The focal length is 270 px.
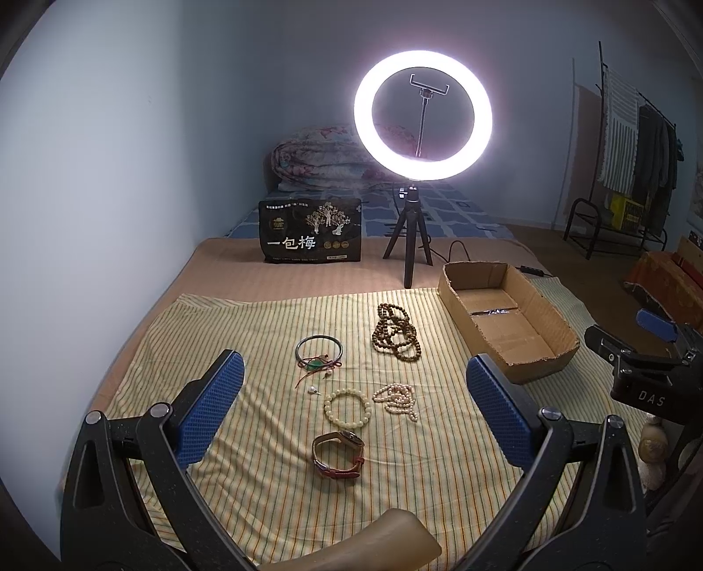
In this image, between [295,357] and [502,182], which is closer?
[295,357]

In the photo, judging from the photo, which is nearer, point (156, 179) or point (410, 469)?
point (410, 469)

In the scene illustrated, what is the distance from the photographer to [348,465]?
0.810ft

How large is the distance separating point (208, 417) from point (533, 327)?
519mm

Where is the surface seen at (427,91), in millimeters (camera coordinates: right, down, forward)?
(133, -329, 383)

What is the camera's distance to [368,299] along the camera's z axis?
50.4 cm

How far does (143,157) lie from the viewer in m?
0.395

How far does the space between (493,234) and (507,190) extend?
1229 mm

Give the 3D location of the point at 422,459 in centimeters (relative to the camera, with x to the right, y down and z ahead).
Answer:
(8.0, 20.6, 24.8)

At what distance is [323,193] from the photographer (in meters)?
1.205

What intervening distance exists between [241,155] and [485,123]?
0.866m

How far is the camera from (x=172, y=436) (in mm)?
56

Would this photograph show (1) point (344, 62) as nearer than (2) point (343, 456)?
No

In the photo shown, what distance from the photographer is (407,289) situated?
0.527 m

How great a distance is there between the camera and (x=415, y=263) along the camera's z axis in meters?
0.637

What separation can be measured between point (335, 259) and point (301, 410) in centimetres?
38.0

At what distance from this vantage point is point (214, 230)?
761 millimetres

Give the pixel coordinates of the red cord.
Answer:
(325, 366)
